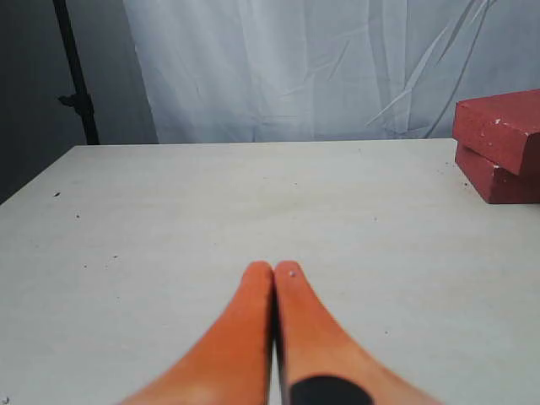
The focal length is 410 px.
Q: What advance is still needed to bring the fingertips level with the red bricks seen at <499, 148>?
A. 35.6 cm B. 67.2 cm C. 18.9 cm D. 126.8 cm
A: A. 35.6 cm
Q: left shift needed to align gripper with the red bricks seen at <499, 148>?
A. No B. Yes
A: A. No
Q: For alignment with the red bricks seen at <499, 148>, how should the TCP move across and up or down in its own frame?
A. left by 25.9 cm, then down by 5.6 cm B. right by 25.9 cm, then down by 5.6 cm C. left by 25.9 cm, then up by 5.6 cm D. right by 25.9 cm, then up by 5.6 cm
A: B. right by 25.9 cm, then down by 5.6 cm
